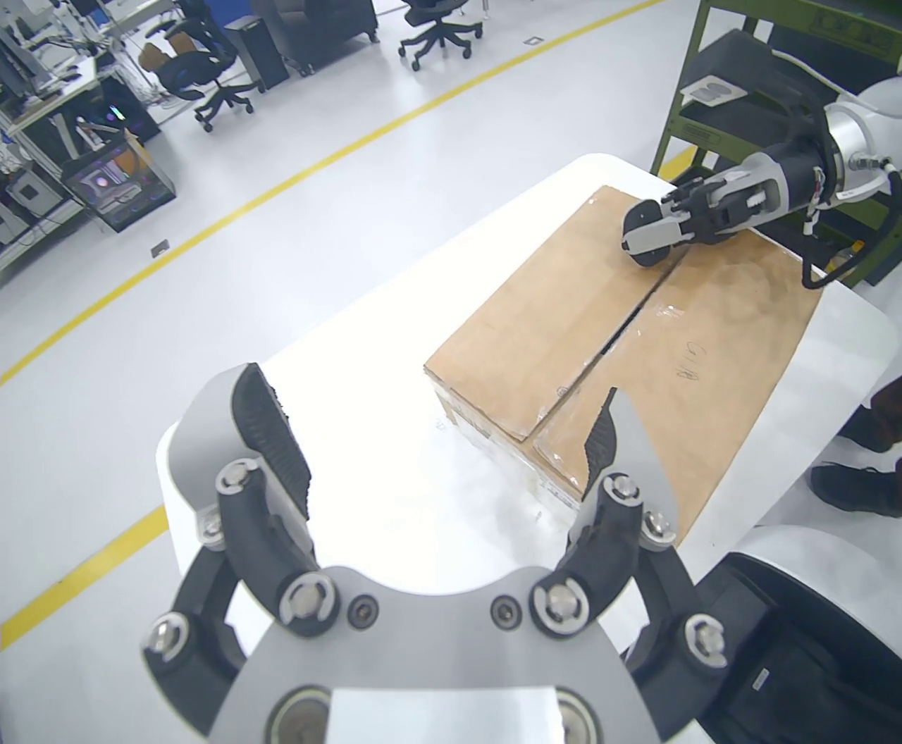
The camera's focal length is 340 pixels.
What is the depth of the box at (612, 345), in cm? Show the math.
Actual size: about 24.2 cm
Opposite edges: (508, 280), (748, 431)
Size in the image = sqrt((748 - 508)^2 + (431 - 280)^2) = 284 px
Distance = focal length * actual size / size in the image = 340 * 24.2 / 284 = 29.0 cm
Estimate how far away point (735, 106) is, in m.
0.958
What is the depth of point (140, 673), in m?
0.917
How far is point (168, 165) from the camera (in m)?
2.503
